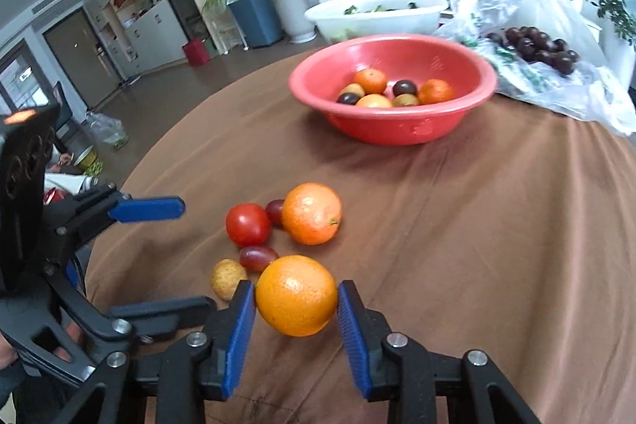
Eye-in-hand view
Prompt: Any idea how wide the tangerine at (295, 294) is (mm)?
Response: 36 mm

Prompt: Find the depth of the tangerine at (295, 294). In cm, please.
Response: 10.9 cm

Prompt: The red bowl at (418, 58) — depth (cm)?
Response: 25.7 cm

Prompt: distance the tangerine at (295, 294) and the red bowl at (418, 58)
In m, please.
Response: 0.297 m

